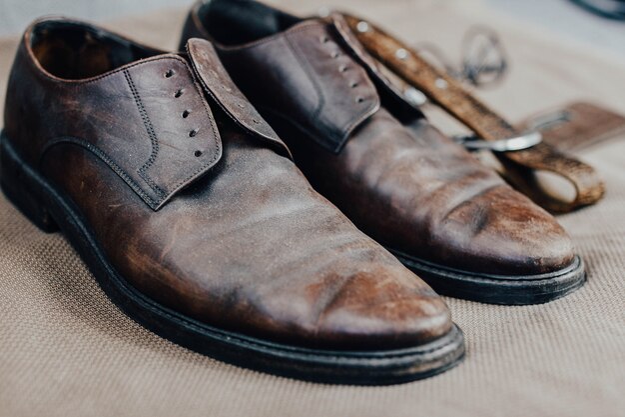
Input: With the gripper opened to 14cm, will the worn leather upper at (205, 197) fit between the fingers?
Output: Yes
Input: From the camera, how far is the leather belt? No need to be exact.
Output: The leather belt sits 72cm from the camera.
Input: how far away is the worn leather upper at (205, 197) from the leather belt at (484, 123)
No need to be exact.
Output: The leather belt at (484, 123) and the worn leather upper at (205, 197) sit about 24cm from each other.
